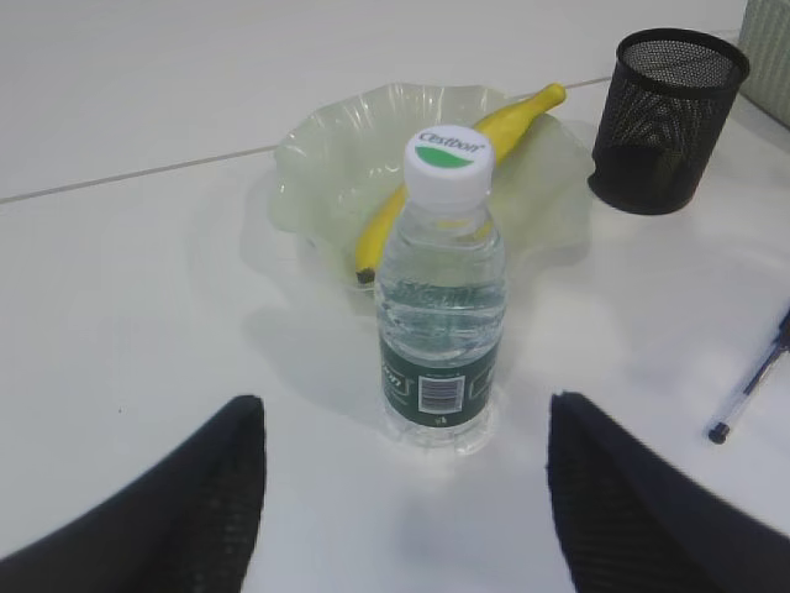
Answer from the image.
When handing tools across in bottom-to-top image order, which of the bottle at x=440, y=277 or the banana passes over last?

The banana

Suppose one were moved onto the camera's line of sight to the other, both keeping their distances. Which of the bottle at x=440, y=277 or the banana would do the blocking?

The bottle

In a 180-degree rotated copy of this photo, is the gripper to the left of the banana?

No

